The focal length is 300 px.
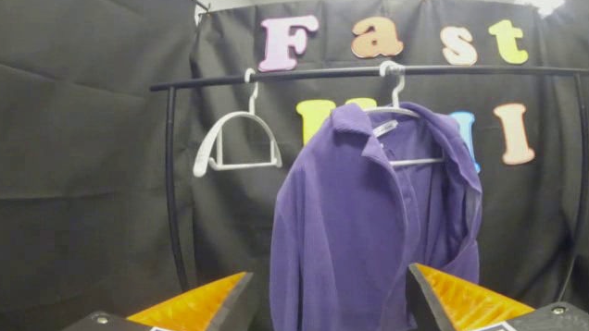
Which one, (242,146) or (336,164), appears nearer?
(336,164)

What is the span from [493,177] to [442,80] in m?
0.495

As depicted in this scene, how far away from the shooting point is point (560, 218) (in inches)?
33.19

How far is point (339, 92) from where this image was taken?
1184 mm

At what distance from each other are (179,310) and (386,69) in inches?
19.46

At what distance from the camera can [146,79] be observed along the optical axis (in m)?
1.090

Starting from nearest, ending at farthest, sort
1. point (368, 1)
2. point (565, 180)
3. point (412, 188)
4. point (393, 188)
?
point (393, 188)
point (412, 188)
point (565, 180)
point (368, 1)

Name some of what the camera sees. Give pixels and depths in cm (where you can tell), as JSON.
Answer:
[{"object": "purple jacket", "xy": [358, 239], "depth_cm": 39.9}, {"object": "white hanger", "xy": [397, 90]}]

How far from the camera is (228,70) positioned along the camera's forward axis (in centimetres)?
131.2

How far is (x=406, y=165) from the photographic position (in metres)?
0.500

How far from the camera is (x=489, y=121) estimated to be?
981 millimetres

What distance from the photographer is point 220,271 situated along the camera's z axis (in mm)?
1170

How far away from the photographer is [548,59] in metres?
0.866

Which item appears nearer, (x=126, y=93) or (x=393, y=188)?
(x=393, y=188)

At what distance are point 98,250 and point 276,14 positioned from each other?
55.97 inches

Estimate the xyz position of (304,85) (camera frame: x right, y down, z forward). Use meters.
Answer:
(0.039, -0.389, 1.227)

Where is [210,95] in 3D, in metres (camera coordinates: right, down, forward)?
(-0.392, -0.353, 1.288)

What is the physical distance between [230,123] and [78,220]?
2.574 feet
